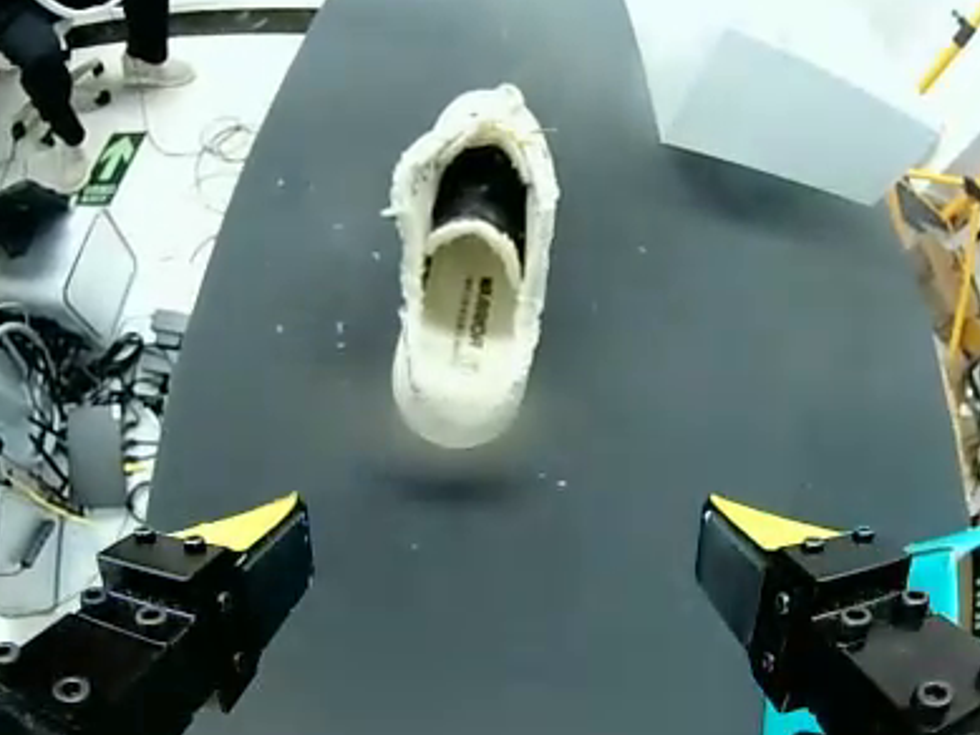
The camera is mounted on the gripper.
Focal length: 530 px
how wide would u say the shoe at (474,179) is
1: 4.8 inches 2: 3.0 inches
2: 3.0 inches
